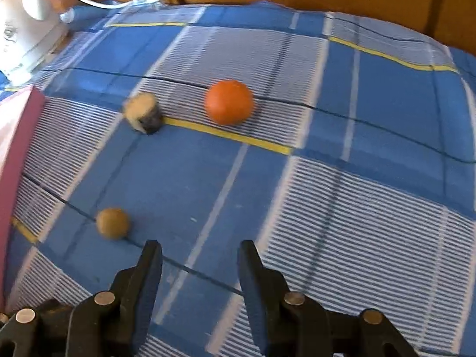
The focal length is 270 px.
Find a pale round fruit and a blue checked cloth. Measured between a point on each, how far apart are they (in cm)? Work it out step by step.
Pale round fruit: at (113, 224), depth ≈ 17.9 cm
Blue checked cloth: at (387, 171), depth ≈ 16.3 cm
Gap in the image plane ≈ 20.3 cm
Depth gap = 17.9 − 16.3 = 1.6 cm
Distance = √(gap in the image plane² + depth gap²) = √(20.3² + 1.6²) = 20.4 cm
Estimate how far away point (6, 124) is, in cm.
31.1
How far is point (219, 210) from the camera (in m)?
0.185
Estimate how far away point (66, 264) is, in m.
0.189
